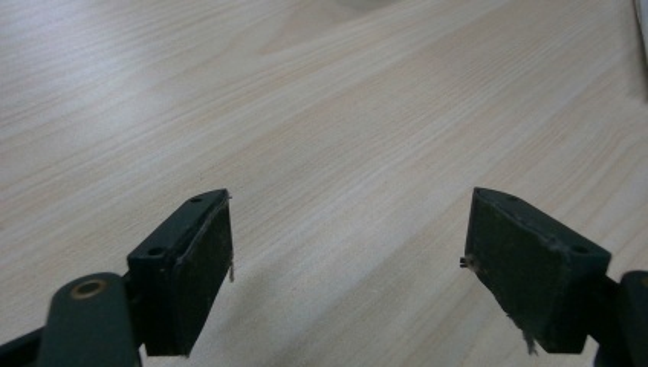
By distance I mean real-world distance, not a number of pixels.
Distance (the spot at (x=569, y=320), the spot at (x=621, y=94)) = 0.19 m.
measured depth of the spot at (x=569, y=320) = 0.07 m.
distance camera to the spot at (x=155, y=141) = 0.15 m.
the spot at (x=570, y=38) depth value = 0.22 m.
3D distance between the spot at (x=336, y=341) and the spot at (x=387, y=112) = 0.11 m.
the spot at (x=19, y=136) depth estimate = 0.15 m.
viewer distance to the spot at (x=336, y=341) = 0.11 m.
